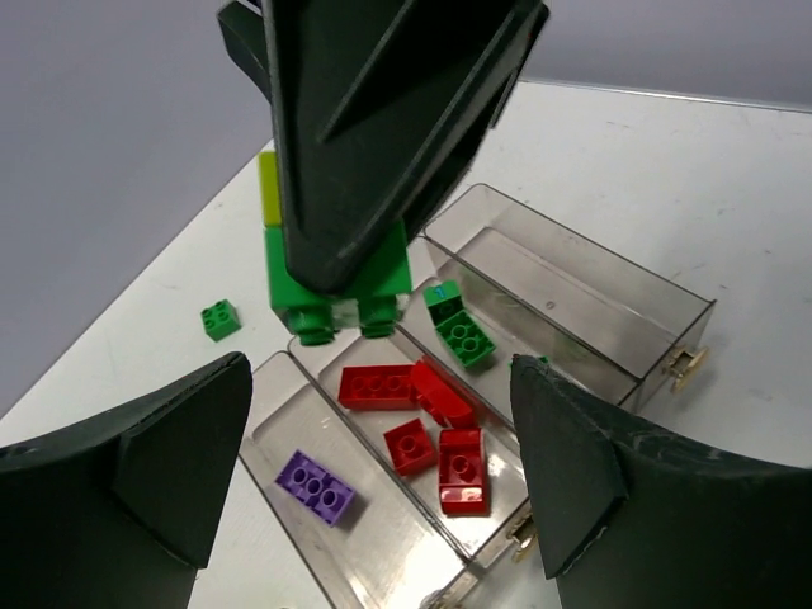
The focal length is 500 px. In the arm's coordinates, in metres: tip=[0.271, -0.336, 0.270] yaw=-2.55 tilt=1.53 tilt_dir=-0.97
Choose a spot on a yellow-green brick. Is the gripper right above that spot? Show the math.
Yellow-green brick: at (269, 180)
Spot straight below the gripper: (378, 365)
Error right in the picture ≈ -0.008 m
Error up in the picture ≈ 0.015 m
Picture right, in the arm's axes = (cos(yaw), sin(yaw)) = (cos(-2.55), sin(-2.55)) = (-0.830, -0.558)
Picture up, in the arm's axes = (-sin(yaw), cos(yaw)) = (0.558, -0.830)
Move = error right × picture right + error up × picture up = -0.008 × (-0.830, -0.558) + 0.015 × (0.558, -0.830) = (0.015, -0.008) m
Target = tip + move = (0.271, -0.336) + (0.015, -0.008) = (0.286, -0.344) m
Distance to move = √(0.015² + (-0.008)²) = 0.017 m
Lined up (within 0.02 m)? 0.017 < 0.02, so yes
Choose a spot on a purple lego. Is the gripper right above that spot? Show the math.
Purple lego: at (317, 489)
Spot straight below the gripper: (378, 365)
Error right in the picture ≈ -0.126 m
Error up in the picture ≈ 0.046 m, after correcting for the viewing angle (in raw pixels, the point is below the landing spot)
Picture right, in the arm's axes = (cos(yaw), sin(yaw)) = (cos(-2.55), sin(-2.55)) = (-0.830, -0.558)
Picture up, in the arm's axes = (-sin(yaw), cos(yaw)) = (0.558, -0.830)
Move = error right × picture right + error up × picture up = -0.126 × (-0.830, -0.558) + 0.046 × (0.558, -0.830) = (0.130, 0.032) m
Target = tip + move = (0.271, -0.336) + (0.130, 0.032) = (0.401, -0.304) m
Distance to move = √(0.130² + 0.032²) = 0.134 m
Lined up (within 0.02 m)? 0.134 ≥ 0.02, so no
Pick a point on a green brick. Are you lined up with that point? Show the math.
Green brick: at (221, 322)
Spot straight below the gripper: (378, 365)
Error right in the picture ≈ -0.247 m
Error up in the picture ≈ 0.220 m
Picture right, in the arm's axes = (cos(yaw), sin(yaw)) = (cos(-2.55), sin(-2.55)) = (-0.830, -0.558)
Picture up, in the arm's axes = (-sin(yaw), cos(yaw)) = (0.558, -0.830)
Move = error right × picture right + error up × picture up = -0.247 × (-0.830, -0.558) + 0.220 × (0.558, -0.830) = (0.328, -0.045) m
Target = tip + move = (0.271, -0.336) + (0.328, -0.045) = (0.599, -0.381) m
Distance to move = √(0.328² + (-0.045)²) = 0.331 m
Lined up (within 0.02 m)? 0.331 ≥ 0.02, so no
